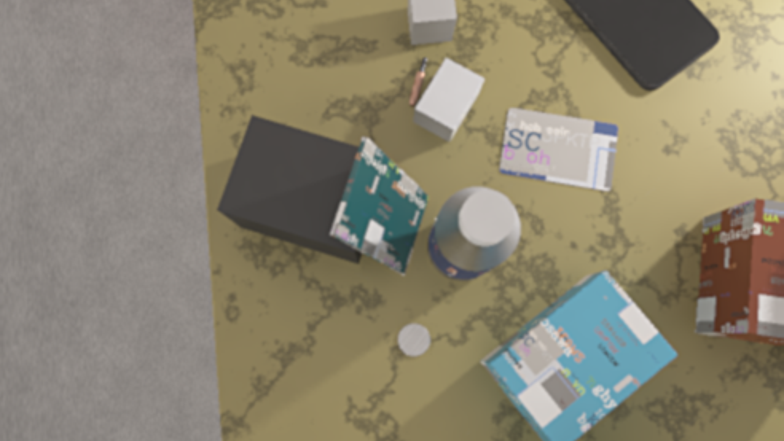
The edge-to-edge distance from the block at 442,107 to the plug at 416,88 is 0.5 centimeters.
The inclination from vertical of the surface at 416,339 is 90°.
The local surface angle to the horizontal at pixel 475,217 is 0°.
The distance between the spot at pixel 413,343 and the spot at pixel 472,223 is 13.3 centimeters.
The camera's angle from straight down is 12°.
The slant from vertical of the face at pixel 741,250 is 0°.
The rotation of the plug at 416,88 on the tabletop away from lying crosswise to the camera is 75°.
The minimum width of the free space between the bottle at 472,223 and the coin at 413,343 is 4.1 centimeters.
